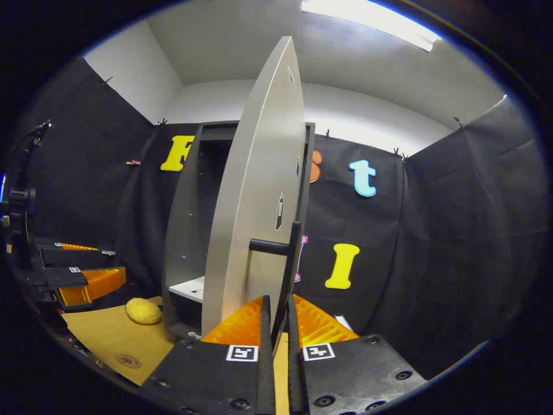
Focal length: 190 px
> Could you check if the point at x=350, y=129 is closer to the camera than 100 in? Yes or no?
Yes
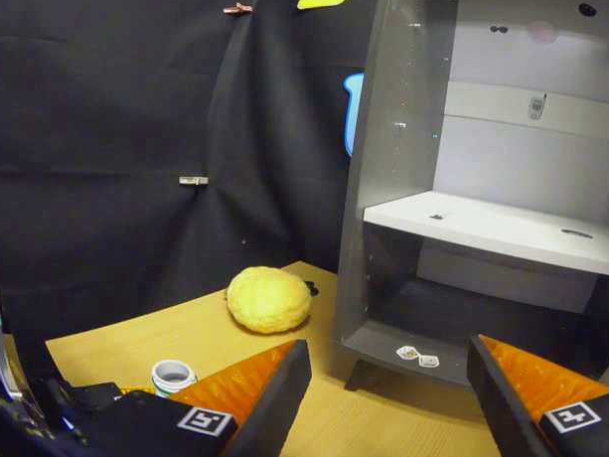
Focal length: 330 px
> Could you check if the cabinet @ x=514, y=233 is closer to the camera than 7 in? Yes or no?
No
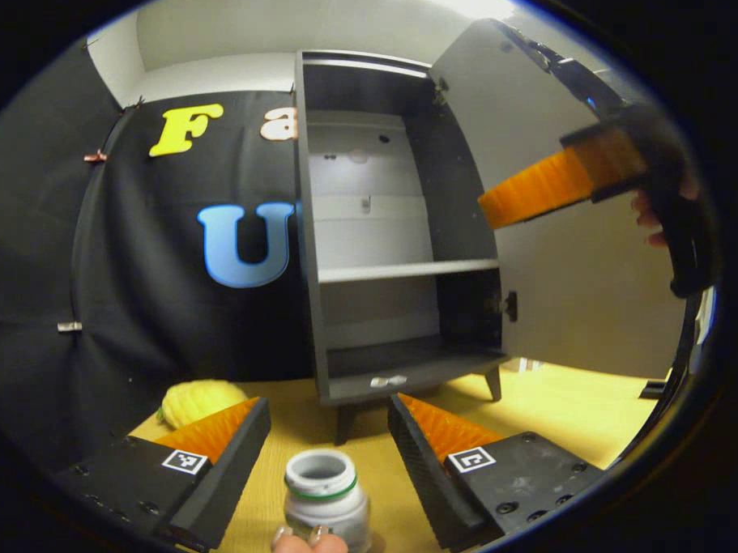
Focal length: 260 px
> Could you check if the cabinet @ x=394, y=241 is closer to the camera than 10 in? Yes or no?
No
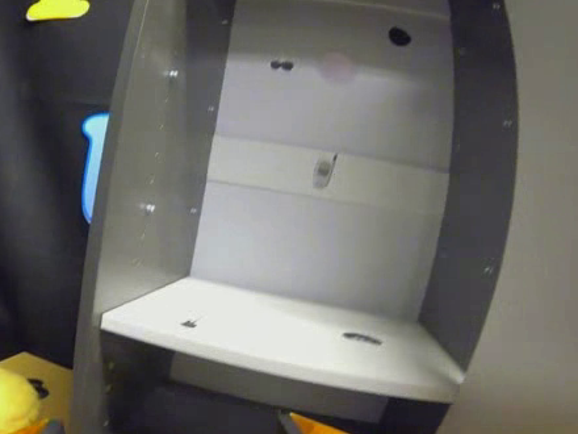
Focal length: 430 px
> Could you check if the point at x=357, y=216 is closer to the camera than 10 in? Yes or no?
No
